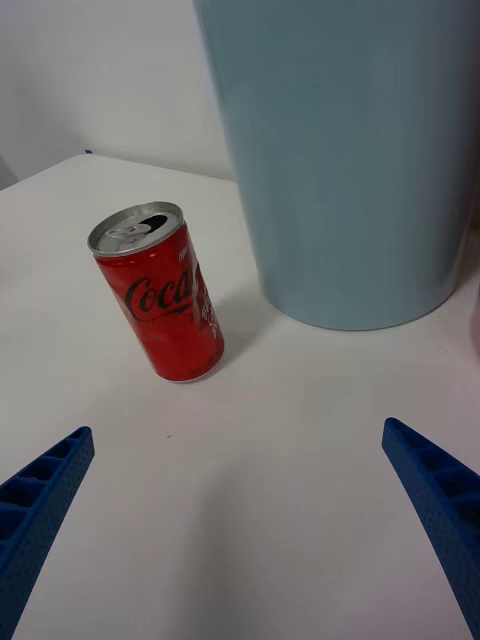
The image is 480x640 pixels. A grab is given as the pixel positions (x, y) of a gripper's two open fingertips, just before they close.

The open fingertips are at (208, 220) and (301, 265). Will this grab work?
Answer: No

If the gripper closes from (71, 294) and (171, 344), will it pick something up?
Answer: No

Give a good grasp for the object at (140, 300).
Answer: [[89, 293], [205, 240]]

